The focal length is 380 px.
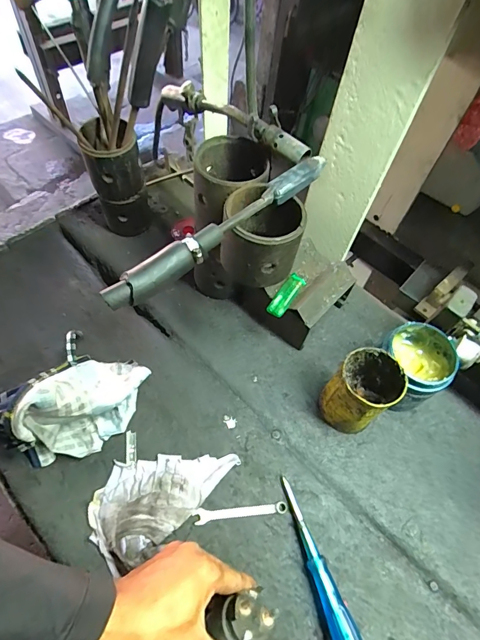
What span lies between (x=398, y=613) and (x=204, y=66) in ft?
2.317

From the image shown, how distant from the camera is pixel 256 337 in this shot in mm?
590

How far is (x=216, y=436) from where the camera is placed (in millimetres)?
508

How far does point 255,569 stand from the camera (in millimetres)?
438

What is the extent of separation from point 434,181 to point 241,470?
91.17 inches

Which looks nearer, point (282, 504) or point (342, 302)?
point (282, 504)

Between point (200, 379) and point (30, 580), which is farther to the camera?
point (200, 379)

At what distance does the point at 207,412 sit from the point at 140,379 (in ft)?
0.340

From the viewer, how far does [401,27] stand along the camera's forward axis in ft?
1.637

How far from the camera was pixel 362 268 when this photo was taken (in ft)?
4.025

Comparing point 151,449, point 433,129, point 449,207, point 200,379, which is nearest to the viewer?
point 151,449

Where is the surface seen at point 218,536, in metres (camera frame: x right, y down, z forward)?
(-0.025, 0.258, 0.453)

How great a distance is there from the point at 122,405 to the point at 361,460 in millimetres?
327

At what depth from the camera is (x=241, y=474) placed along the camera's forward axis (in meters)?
0.485

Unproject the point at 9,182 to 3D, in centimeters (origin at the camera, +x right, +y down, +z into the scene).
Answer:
(-142.7, -85.2, 236.1)

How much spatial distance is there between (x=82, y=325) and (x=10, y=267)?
0.171 meters

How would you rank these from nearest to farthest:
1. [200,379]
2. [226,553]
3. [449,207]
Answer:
[226,553] < [200,379] < [449,207]

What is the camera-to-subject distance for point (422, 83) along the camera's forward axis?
1.697ft

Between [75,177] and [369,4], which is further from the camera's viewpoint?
[75,177]

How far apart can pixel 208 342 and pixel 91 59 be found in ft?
1.222

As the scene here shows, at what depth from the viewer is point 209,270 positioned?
57.3 cm

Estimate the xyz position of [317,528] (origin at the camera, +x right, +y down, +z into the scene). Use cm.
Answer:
(9.4, 25.4, 46.3)

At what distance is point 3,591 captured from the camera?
29.2cm
